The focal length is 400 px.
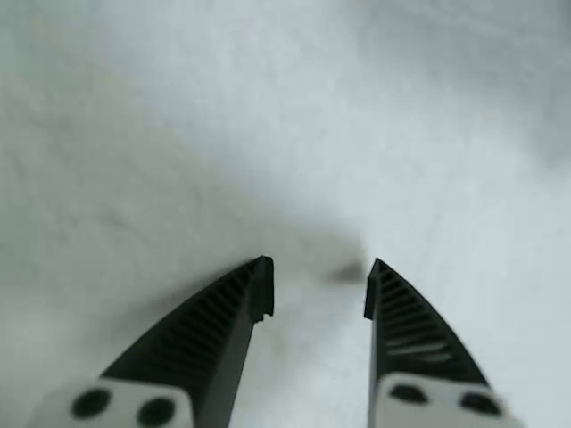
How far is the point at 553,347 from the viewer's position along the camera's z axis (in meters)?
0.142

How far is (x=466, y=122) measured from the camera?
5.07 inches

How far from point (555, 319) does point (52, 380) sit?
0.164 metres

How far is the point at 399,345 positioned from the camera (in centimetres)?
9.1

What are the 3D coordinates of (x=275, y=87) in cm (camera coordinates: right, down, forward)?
(-0.6, -3.7, 11.8)

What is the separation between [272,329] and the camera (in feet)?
0.412

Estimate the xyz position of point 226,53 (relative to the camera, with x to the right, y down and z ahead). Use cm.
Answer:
(-2.0, -4.6, 11.5)

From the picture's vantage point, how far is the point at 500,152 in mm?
131

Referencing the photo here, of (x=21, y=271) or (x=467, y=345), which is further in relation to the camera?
(x=467, y=345)

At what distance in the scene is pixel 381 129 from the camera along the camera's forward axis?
0.409 ft

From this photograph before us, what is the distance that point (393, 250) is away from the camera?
129 millimetres

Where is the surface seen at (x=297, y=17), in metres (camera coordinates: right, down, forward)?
(0.001, -0.057, 0.117)

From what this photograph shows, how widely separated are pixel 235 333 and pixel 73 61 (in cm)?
8.5

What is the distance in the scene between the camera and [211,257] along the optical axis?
12.0 cm

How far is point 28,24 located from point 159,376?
97 millimetres

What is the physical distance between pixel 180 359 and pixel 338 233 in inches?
2.36

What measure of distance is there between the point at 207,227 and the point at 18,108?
2.34 inches

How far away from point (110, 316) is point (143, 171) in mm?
43

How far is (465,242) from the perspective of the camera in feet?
0.436
